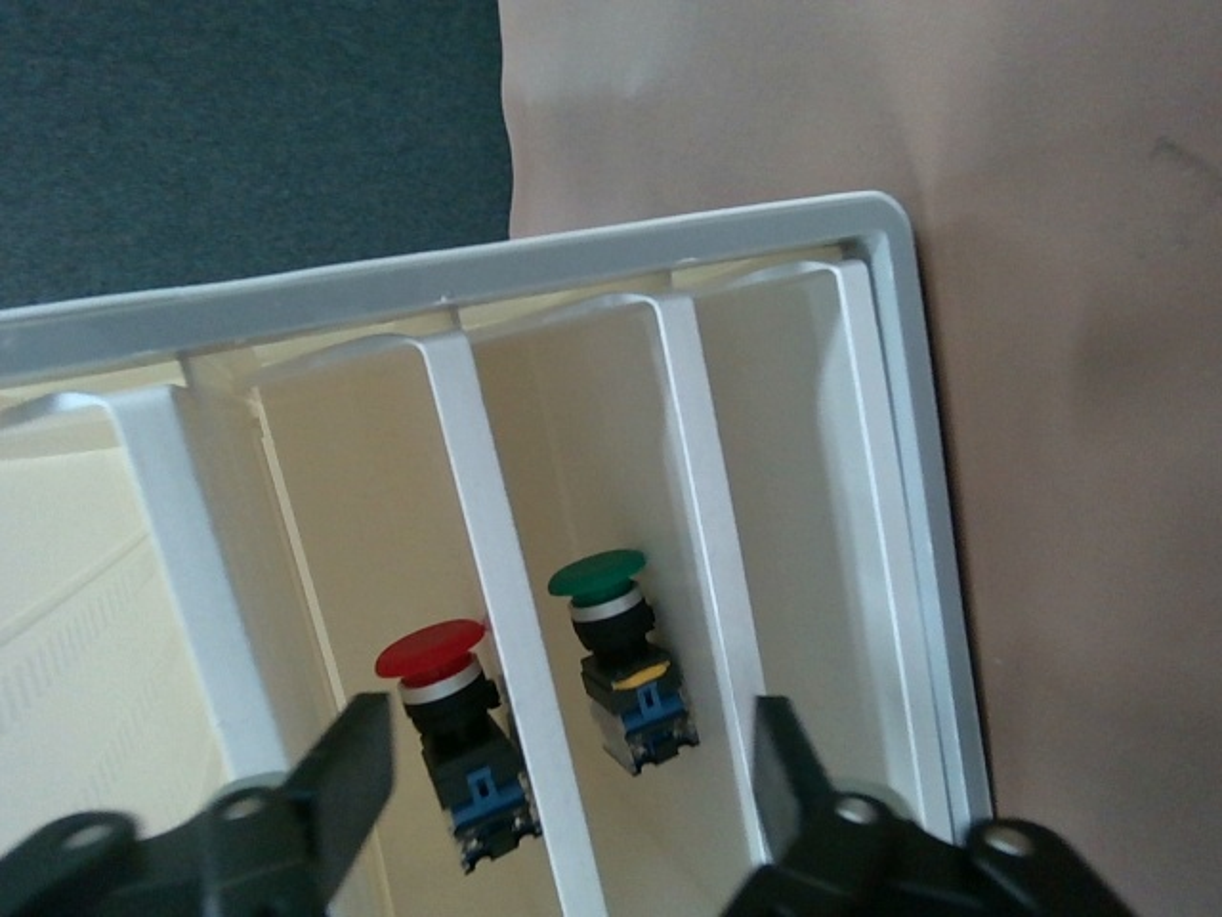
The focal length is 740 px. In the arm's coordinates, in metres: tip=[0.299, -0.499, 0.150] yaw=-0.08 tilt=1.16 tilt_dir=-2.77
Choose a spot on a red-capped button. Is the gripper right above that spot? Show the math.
Red-capped button: at (436, 656)
Spot straight below the gripper: (1046, 554)
Offset right in the picture: about -0.096 m
Offset up in the picture: about -0.048 m
Picture right, in the arm's axes = (cos(yaw), sin(yaw)) = (cos(-0.08), sin(-0.08)) = (0.997, -0.080)
Picture up, in the arm's axes = (-sin(yaw), cos(yaw)) = (0.080, 0.997)
Move = offset right * picture right + offset up * picture up = -0.096 * (0.997, -0.080) + (-0.048) * (0.080, 0.997) = (-0.100, -0.040) m
Goal = tip + move = (0.299, -0.499) + (-0.100, -0.040) = (0.199, -0.539) m
Distance to move = sqrt((-0.100)^2 + (-0.040)^2) = 0.108 m
Lined up (within 0.02 m)? 0.108 >= 0.02, so no
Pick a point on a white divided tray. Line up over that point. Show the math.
White divided tray: at (898, 383)
Spot straight below the gripper: (1046, 554)
Offset right in the picture: about -0.054 m
Offset up in the picture: about 0.040 m
Picture right, in the arm's axes = (cos(yaw), sin(yaw)) = (cos(-0.08), sin(-0.08)) = (0.997, -0.080)
Picture up, in the arm's axes = (-sin(yaw), cos(yaw)) = (0.080, 0.997)
Move = offset right * picture right + offset up * picture up = -0.054 * (0.997, -0.080) + 0.040 * (0.080, 0.997) = (-0.051, 0.044) m
Goal = tip + move = (0.299, -0.499) + (-0.051, 0.044) = (0.248, -0.455) m
Distance to move = sqrt((-0.051)^2 + 0.044^2) = 0.067 m
Already lined up (within 0.02 m)? 0.067 >= 0.02, so no
